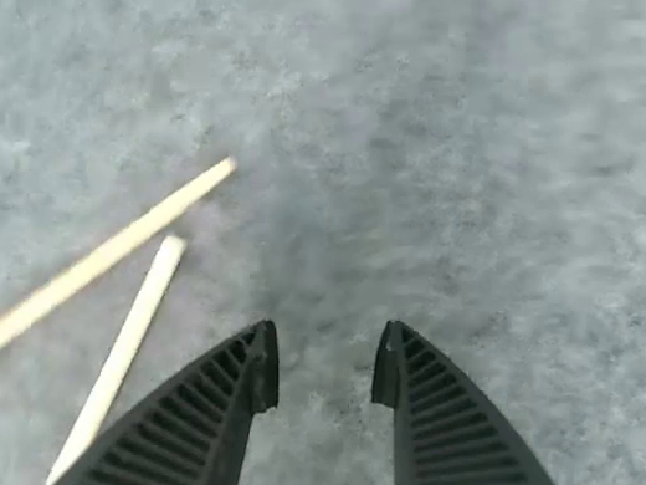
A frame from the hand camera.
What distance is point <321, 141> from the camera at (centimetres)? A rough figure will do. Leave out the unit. 15
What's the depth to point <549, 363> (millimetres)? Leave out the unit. 145
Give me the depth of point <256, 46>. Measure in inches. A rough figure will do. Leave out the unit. 6
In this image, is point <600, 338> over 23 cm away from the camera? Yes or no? no
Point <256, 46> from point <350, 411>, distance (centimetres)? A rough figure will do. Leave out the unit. 10
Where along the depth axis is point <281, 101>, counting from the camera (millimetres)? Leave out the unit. 151
